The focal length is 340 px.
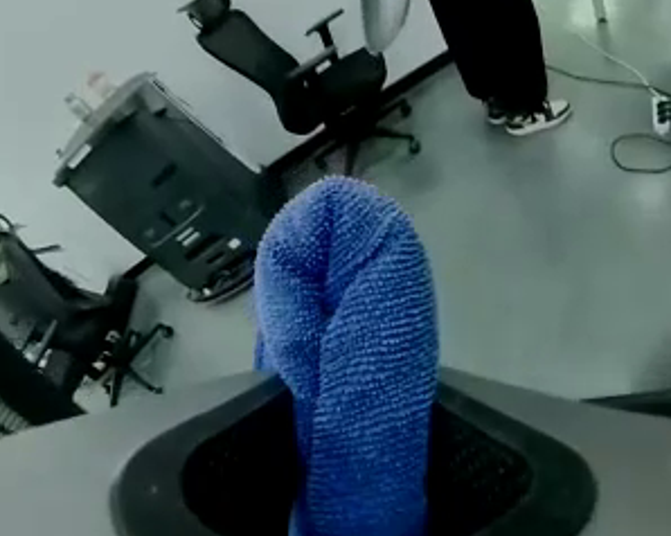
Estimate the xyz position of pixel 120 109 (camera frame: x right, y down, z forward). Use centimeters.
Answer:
(-82.2, -56.7, 106.7)

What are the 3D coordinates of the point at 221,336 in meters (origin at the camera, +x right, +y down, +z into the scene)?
(-0.549, 0.343, 1.633)

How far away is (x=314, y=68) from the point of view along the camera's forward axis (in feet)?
3.85

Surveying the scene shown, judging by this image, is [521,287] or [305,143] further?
[305,143]

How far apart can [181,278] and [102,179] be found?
2.017 feet

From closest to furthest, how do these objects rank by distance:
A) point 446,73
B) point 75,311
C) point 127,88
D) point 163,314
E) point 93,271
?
point 127,88 → point 75,311 → point 446,73 → point 163,314 → point 93,271

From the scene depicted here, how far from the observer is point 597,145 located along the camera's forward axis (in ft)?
3.30

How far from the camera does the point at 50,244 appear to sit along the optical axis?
2.11m

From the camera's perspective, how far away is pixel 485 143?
4.393 ft

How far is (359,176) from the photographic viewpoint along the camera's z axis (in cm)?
170.0

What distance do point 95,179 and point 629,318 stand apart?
74.54 inches

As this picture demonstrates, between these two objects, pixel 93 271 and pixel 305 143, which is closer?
pixel 305 143

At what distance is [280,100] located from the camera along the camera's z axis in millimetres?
1390

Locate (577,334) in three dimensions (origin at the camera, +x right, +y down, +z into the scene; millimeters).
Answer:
(661, 207, 829)

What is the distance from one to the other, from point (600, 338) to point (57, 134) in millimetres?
2713

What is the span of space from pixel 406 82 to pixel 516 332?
5.308 feet

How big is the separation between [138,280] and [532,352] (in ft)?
8.82

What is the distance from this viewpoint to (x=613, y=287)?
81.4 centimetres

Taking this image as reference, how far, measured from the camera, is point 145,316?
2.17 metres

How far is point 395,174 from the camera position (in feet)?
5.14

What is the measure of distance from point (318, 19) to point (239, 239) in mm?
1249

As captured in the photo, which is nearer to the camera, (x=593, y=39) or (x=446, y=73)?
(x=593, y=39)

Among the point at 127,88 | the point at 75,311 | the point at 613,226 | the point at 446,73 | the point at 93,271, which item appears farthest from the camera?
the point at 93,271
